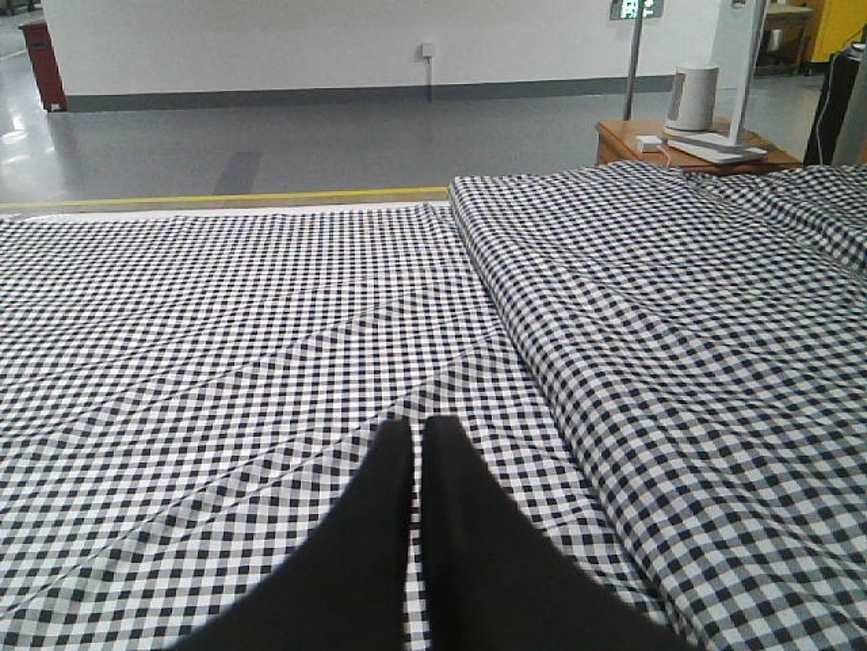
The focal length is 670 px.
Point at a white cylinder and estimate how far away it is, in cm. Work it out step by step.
Location: (694, 94)
Edges: (687, 129), (697, 65)
Size in the image = √((697 − 687)² + (129 − 65)²) = 65 px
Physical size ≈ 17.5 cm
Depth = focal length × physical size / size in the image = 670 × 17.5 / 65 = 180.4 cm
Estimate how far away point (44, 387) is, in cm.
91.4
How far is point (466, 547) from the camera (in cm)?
7.6
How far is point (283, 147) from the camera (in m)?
3.92
